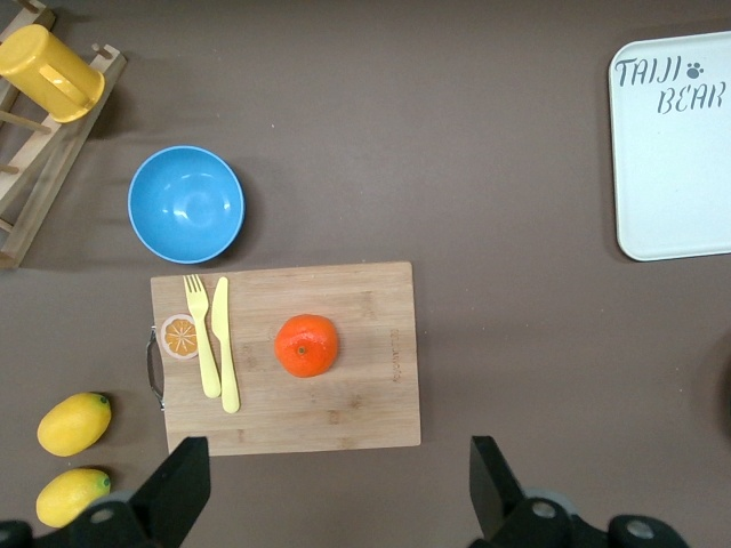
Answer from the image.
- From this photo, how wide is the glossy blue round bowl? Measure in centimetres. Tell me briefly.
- The span of the glossy blue round bowl from edge to edge is 13.3 cm.
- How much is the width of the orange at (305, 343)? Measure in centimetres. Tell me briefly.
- The real-world width of the orange at (305, 343) is close to 7.4 cm.
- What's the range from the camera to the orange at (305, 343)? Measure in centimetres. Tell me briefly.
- The orange at (305, 343) appears at a camera distance of 50.1 cm.
